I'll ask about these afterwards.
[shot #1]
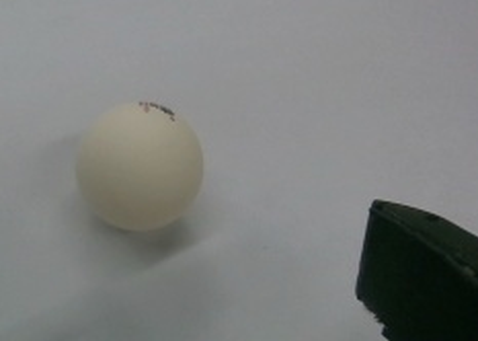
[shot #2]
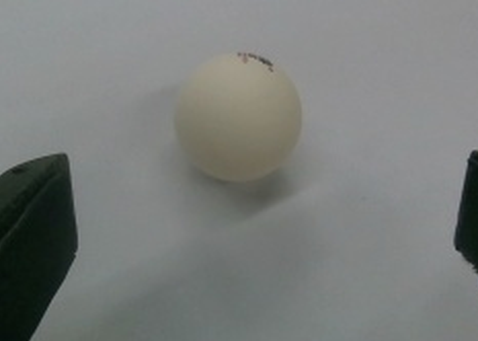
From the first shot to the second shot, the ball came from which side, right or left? Left.
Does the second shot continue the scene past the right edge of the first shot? No.
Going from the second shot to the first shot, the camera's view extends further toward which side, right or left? Right.
